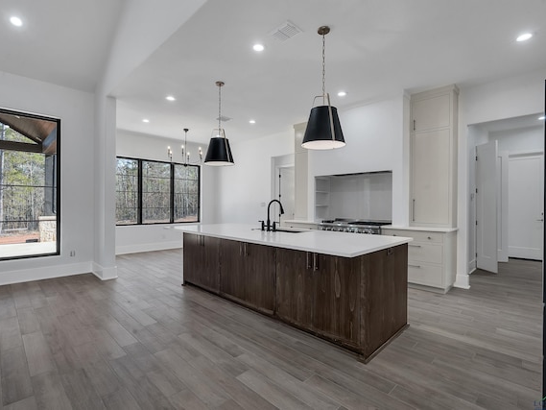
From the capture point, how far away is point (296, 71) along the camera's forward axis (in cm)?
371

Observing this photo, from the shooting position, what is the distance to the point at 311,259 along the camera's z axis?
2.53 metres

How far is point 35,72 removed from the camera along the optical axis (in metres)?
4.44

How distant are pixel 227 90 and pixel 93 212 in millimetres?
3198

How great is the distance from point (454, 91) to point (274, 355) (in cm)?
417

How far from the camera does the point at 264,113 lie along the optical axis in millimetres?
5464

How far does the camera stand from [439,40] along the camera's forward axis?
9.80ft

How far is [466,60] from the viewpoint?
3395 mm

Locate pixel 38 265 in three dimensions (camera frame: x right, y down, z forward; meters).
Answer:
(-3.74, 0.96, 4.63)

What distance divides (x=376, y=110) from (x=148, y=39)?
133 inches

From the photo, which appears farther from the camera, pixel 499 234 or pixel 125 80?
pixel 499 234

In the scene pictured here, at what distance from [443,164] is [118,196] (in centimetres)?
675

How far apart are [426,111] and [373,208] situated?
1789 mm

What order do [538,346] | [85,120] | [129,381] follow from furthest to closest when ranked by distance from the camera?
[85,120]
[538,346]
[129,381]

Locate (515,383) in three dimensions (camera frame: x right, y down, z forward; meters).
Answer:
(1.61, 1.18, 1.94)

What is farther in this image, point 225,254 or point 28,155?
point 28,155

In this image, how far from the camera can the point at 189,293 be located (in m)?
3.84

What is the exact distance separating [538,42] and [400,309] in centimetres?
311

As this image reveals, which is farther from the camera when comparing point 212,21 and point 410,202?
point 410,202

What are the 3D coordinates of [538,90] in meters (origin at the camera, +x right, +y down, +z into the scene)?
(3.37, -1.45, 3.71)

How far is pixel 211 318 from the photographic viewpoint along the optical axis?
301 centimetres

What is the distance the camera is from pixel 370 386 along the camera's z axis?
191cm

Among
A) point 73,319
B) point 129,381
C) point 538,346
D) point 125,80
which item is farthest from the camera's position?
point 125,80
